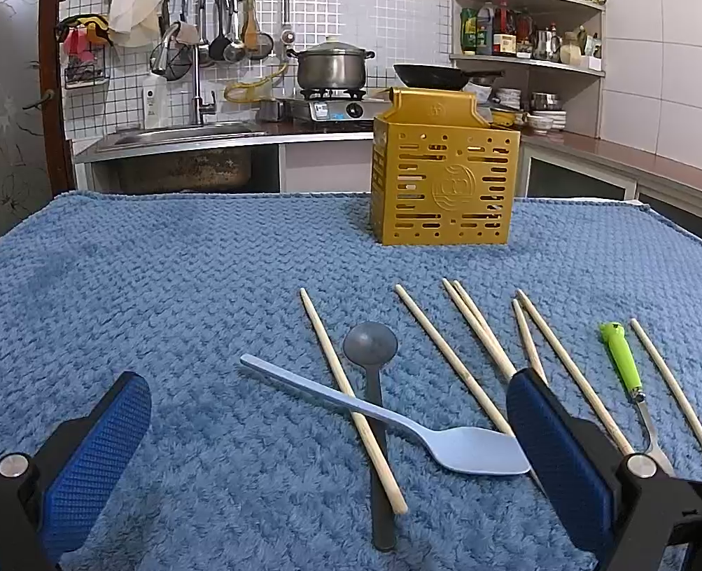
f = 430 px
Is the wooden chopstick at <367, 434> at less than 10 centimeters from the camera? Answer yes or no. no
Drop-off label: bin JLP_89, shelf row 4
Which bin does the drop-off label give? Bin JLP_89
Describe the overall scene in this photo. A table covered with a textured blue cloth holds scattered eating utensils and a gold-coloured slotted container, with a gripper's two fingers at the near edge. Behind it is a kitchen with tiled walls, a sink, a stove and corner shelves full of household items.
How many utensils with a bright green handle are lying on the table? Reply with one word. One
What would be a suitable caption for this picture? A two-fingered gripper faces loose utensils on a cloth-covered table in a home kitchen.
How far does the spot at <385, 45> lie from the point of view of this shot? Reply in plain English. It's about 173.0 centimeters away.
